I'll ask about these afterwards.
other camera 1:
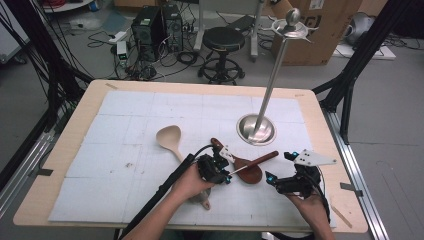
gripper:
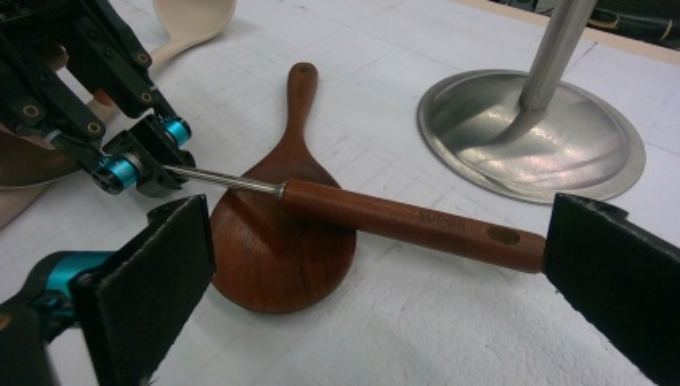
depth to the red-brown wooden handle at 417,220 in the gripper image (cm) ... 16
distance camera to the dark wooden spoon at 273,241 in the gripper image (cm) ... 17
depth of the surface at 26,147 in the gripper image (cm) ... 21
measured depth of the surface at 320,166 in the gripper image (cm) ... 20
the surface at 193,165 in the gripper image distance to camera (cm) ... 20
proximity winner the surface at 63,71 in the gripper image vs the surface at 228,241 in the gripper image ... surface at 228,241 in the gripper image
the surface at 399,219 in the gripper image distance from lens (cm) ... 16
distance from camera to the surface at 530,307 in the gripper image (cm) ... 16
